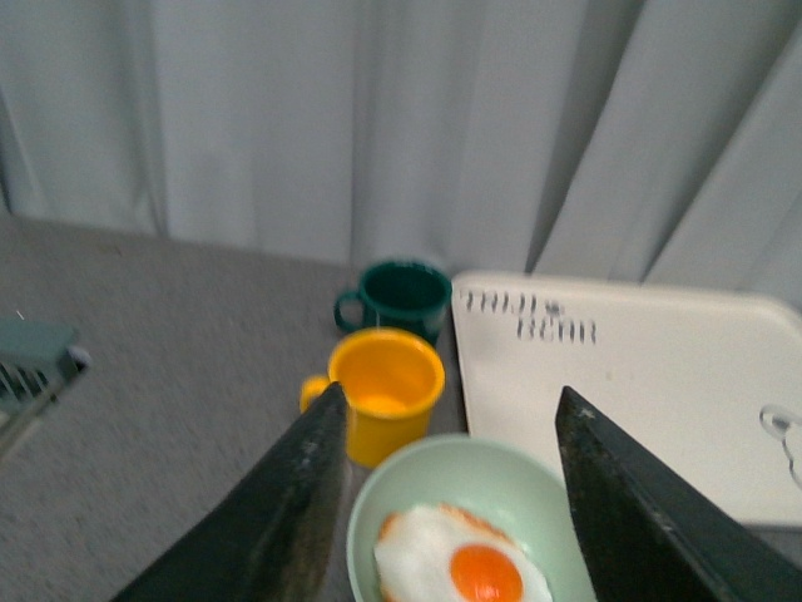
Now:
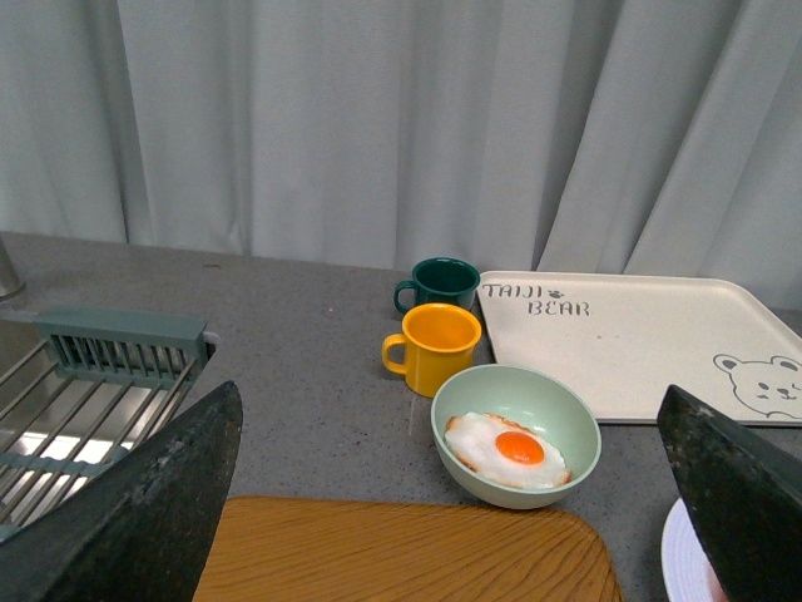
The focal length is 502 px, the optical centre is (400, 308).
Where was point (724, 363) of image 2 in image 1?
[775, 422]
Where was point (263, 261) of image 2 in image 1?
[182, 246]
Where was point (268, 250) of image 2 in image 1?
[188, 231]
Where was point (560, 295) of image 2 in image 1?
[560, 310]
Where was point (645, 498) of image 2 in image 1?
out of view
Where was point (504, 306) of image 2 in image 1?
[485, 324]
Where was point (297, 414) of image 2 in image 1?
[167, 491]
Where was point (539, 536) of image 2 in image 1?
out of view
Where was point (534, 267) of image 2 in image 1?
[528, 272]
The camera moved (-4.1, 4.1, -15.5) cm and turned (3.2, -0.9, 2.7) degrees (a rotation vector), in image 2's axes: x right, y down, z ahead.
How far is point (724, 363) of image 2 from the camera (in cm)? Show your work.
Same point in image 1: (775, 422)
Lens distortion: small
Corrected for the turn = (775, 422) rotated by (-3.2, 0.9, -2.7) degrees = (798, 435)
Disparity in x = 798 - 724 = 74 px
Pixels from centre = 798 - 400 = 398 px
Depth = (focal length * move right - pixels from centre * move ahead) / disparity = (502 * (-4.1) - 398 * (-15.5)) / 74 = (-2058.2 - (-6169)) / 74 = 4110.8 / 74 = 55.6 cm
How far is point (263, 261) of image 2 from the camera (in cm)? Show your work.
Same point in image 1: (182, 246)
Lens distortion: small
Corrected for the turn = (182, 246) rotated by (-3.2, 0.9, -2.7) degrees = (190, 285)
Disparity in x = 190 - 263 = -73 px
Pixels from centre = 190 - 400 = -210 px
Depth = (focal length * move right - pixels from centre * move ahead) / disparity = (502 * (-4.1) - (-210) * (-15.5)) / (-73) = (-2058.2 - 3255) / (-73) = -5313.2 / (-73) = 72.8 cm
